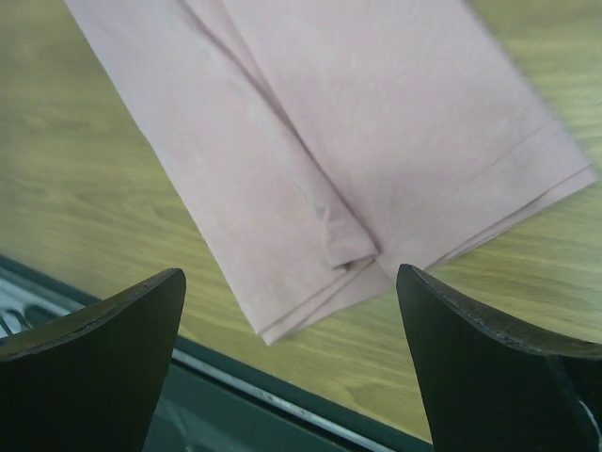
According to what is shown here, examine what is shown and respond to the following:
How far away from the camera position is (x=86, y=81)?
34.9cm

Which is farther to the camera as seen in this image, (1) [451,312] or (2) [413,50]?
(2) [413,50]

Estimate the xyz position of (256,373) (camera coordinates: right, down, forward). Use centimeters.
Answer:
(-3.7, 11.6, 29.7)

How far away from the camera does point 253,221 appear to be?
277mm

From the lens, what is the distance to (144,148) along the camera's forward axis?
32.3 cm

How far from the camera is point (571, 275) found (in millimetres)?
185

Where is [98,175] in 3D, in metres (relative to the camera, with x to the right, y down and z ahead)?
(-0.200, -0.052, 0.361)

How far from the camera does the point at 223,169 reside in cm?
28.3

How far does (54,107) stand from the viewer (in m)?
0.381

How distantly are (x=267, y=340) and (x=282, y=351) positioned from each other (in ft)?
0.047

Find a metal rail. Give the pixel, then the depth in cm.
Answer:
[282, 401], 28.8 cm

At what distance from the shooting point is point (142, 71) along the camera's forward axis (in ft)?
1.016

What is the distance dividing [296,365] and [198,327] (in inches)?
3.88

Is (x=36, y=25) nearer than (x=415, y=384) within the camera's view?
No

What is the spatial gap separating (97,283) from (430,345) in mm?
375

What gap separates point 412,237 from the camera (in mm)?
221

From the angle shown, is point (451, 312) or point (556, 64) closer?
point (451, 312)

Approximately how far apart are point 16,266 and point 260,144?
41.1 centimetres
